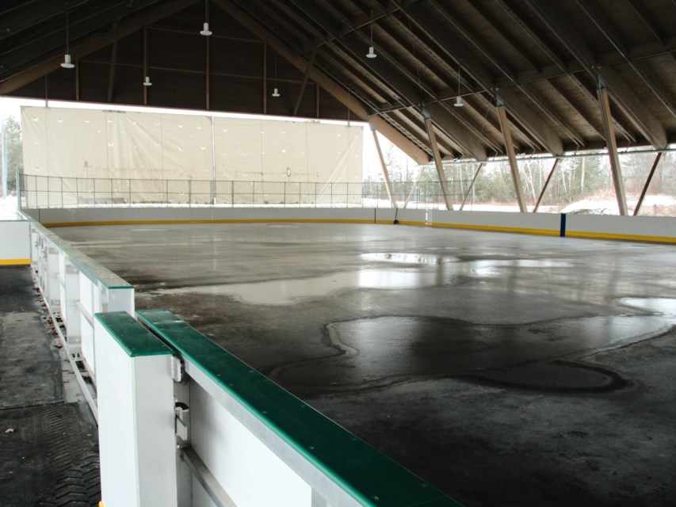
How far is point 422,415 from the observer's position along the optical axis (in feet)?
12.3

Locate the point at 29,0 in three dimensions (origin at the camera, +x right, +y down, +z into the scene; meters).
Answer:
(-10.05, -8.25, 18.73)

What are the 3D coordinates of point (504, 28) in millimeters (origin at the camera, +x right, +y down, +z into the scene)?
(7227, -9798, 25279)

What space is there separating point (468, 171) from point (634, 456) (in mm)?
37758

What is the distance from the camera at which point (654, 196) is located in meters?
31.5

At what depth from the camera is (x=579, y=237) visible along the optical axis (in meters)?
24.1

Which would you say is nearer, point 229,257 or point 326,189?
point 229,257

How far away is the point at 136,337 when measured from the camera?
251cm

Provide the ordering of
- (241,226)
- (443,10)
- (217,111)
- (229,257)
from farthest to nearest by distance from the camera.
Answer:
(217,111)
(241,226)
(443,10)
(229,257)

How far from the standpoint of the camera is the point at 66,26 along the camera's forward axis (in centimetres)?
2514

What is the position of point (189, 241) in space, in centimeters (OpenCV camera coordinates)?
(-471, -39, 1825)

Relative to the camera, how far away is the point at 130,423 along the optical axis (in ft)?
7.73

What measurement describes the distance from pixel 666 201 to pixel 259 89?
2527cm

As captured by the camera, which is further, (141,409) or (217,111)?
(217,111)

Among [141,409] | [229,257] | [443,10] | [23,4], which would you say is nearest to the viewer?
[141,409]

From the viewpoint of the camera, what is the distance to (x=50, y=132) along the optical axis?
33758 mm

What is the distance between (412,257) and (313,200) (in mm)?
27244

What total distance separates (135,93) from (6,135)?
38.7 m

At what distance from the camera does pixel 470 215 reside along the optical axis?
3001 centimetres

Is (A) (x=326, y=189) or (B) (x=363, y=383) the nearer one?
(B) (x=363, y=383)

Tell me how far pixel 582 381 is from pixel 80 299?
4855mm

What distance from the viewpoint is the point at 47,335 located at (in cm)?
925

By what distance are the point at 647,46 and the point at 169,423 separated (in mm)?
25073
